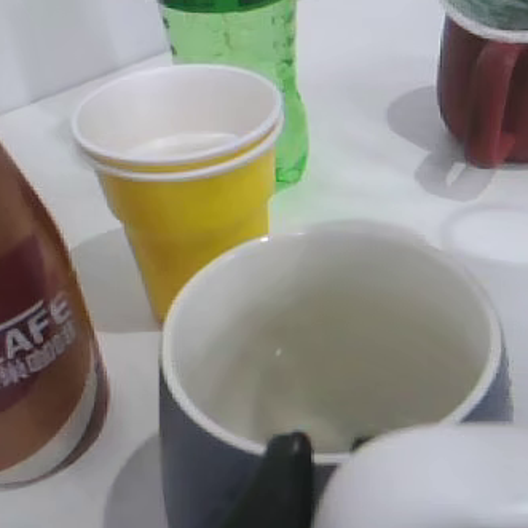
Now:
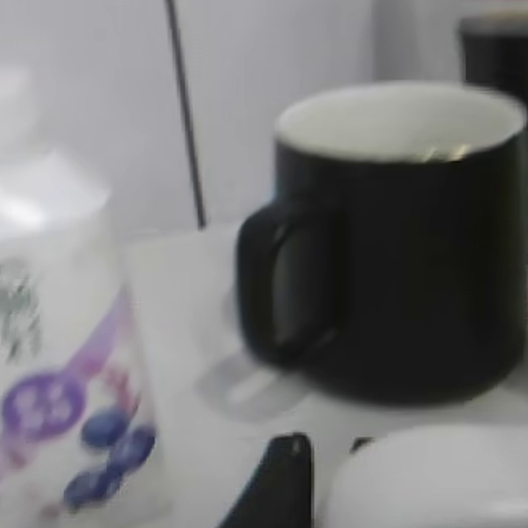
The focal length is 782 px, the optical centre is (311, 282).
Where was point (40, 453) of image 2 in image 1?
out of view
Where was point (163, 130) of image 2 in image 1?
out of view
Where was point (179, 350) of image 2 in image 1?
out of view
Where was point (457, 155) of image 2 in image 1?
out of view
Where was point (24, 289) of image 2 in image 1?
out of view
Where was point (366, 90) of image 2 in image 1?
out of view
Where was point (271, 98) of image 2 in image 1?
out of view
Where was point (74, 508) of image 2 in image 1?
out of view
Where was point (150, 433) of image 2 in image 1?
out of view
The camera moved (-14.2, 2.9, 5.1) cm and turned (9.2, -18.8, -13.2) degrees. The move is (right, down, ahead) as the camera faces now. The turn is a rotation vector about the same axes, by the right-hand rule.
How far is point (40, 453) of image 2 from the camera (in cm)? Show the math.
Match in image 1: out of view, so can't triangulate
Estimated depth ≈ 18.6 cm
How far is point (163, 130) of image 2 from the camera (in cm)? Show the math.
Match in image 1: out of view, so can't triangulate
Estimated depth ≈ 36.0 cm
